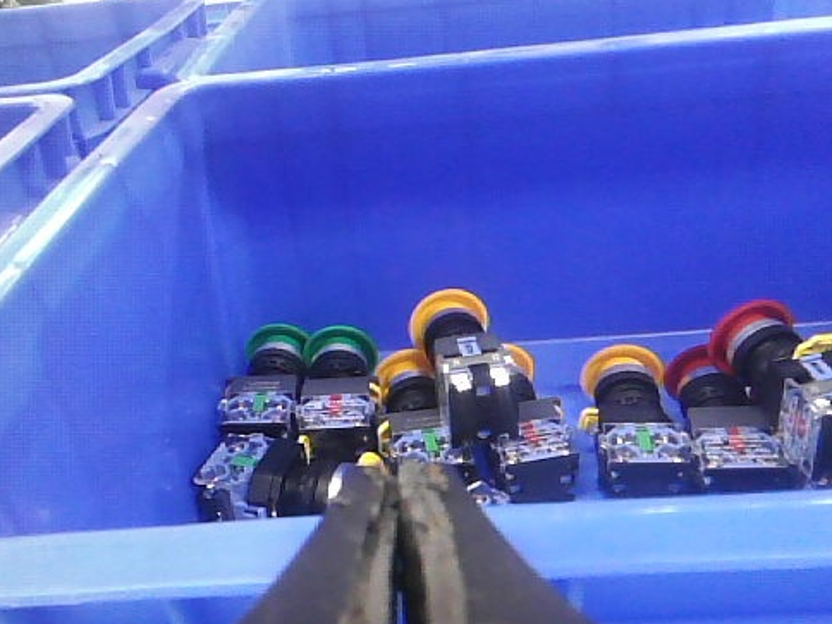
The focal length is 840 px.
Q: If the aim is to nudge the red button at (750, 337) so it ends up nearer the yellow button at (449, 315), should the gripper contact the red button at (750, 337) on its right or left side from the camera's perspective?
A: right
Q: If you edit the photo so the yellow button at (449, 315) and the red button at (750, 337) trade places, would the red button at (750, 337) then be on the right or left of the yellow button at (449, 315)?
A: left
